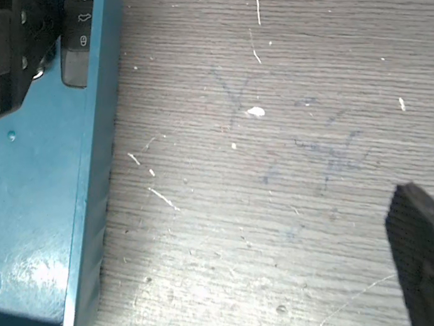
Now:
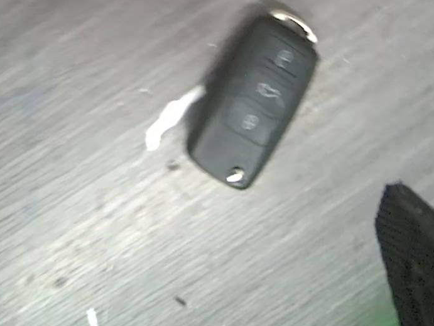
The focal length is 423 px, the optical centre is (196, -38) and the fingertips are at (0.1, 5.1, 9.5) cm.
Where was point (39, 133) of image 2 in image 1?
[329, 191]
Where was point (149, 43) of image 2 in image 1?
out of view
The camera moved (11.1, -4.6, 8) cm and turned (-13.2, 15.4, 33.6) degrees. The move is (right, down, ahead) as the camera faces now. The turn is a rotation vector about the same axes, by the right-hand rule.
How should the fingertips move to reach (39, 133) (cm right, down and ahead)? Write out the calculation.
In image 1: (329, 191)
Lens distortion: small
With the camera's turn undone = (329, 191) rotated by (13.2, -15.4, -33.6) degrees = (275, 7)
Disparity in x = 275 - 39 = 236 px
Pixels from centre = 275 - 196 = 79 px
Depth = (focal length * move right - pixels from centre * move ahead) / disparity = (423 * 11.1 - 79 * 8) / 236 = (4695.3 - 632) / 236 = 4063.3 / 236 = 17.2 cm
Right of the camera ≈ -6.4 cm
Down from the camera ≈ 6.5 cm
Offset = (right, down, depth) - fingertips = (-6.4, 6.5, 17.2) - (0.1, 5.1, 9.5) = (-6.5, 1.4, 7.7) cm
Between the fingers? no
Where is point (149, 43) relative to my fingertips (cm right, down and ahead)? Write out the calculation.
In image 1: out of view, so can't triangulate
Depth ≈ 17.8 cm
Right of the camera ≈ -2.0 cm
Down from the camera ≈ 3.2 cm
Offset = (right, down, depth) - fingertips = (-2.0, 3.2, 17.8) - (0.1, 5.1, 9.5) = (-2.1, -1.9, 8.3) cm
Between the fingers? no
